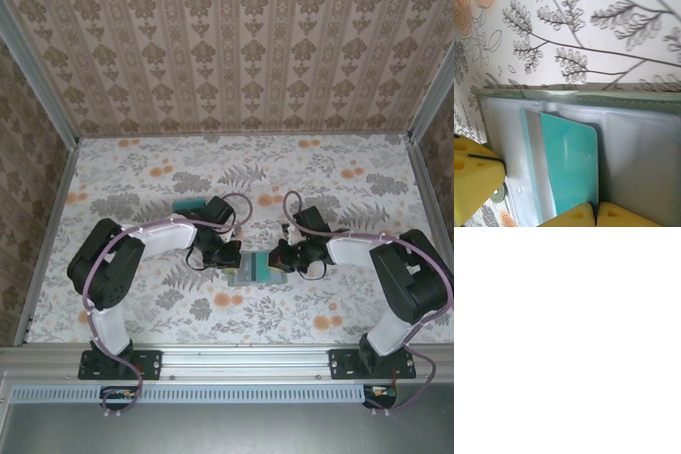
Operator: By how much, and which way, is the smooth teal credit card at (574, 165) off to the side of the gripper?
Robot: Left 0.3 in
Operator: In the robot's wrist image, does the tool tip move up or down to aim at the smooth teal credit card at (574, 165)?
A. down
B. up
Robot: B. up
